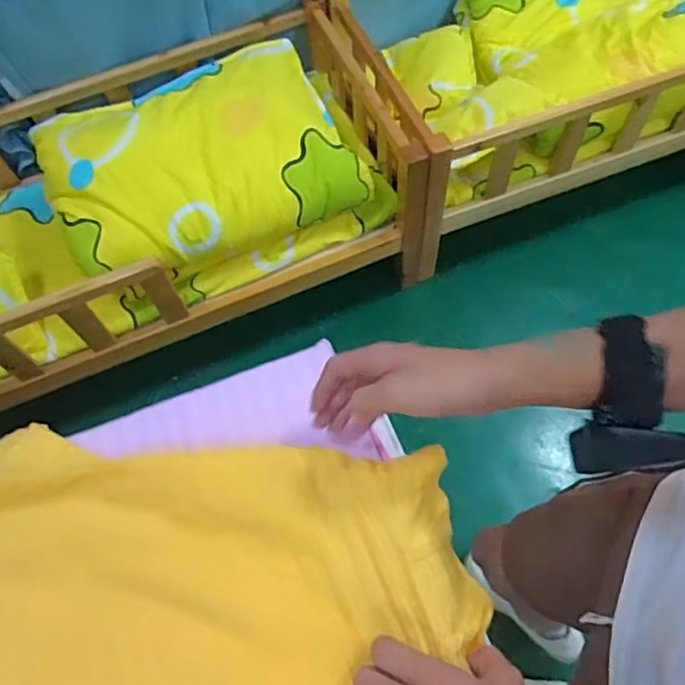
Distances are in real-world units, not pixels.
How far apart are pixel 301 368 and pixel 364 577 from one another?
0.193 meters

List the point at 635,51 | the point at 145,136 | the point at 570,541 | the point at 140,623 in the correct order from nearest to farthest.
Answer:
1. the point at 140,623
2. the point at 570,541
3. the point at 145,136
4. the point at 635,51

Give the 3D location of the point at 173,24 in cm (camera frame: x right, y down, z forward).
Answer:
(-47.7, -89.6, 163.3)

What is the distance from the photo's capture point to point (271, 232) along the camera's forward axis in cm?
146.3

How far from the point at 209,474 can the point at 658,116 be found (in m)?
1.668

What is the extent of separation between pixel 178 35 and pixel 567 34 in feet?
3.726

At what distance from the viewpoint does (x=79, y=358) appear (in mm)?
1415

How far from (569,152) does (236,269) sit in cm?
96.6

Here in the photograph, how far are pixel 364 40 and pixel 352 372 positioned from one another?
1445mm

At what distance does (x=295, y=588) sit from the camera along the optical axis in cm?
46.0

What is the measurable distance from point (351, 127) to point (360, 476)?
149.6 cm

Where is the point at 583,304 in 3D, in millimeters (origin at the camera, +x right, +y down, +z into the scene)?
(814, -127, 1959)

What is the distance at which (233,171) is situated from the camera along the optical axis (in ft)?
4.471

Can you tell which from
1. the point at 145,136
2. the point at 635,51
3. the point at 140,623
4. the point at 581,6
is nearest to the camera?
the point at 140,623

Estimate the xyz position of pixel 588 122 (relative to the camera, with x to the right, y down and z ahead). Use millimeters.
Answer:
(644, -576, 1522)

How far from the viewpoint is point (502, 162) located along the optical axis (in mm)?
1530

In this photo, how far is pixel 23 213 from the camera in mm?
1749

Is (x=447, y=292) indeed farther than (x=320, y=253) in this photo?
Yes

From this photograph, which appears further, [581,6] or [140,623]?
[581,6]

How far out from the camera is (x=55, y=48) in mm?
1508

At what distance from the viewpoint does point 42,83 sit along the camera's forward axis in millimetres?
1554

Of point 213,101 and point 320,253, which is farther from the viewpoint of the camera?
point 320,253

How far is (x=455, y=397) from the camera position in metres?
0.396
